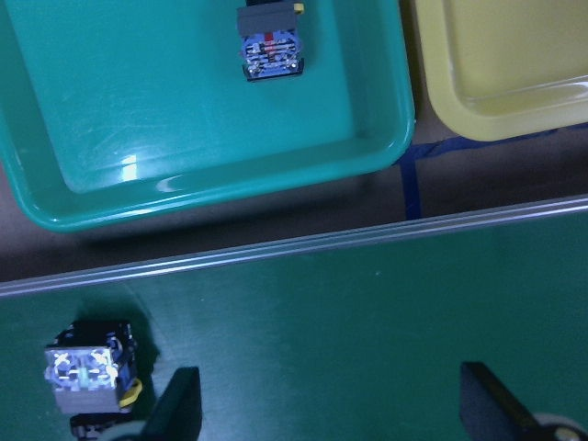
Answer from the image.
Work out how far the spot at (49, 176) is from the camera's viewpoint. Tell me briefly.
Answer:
Roughly 10.9 inches.
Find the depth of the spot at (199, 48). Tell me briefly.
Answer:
I'd estimate 10.3 inches.
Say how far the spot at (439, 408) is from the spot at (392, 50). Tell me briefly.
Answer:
Around 8.0 inches.
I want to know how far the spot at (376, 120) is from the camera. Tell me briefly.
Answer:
I'd estimate 10.4 inches.
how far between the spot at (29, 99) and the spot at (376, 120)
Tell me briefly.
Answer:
Just about 8.6 inches.
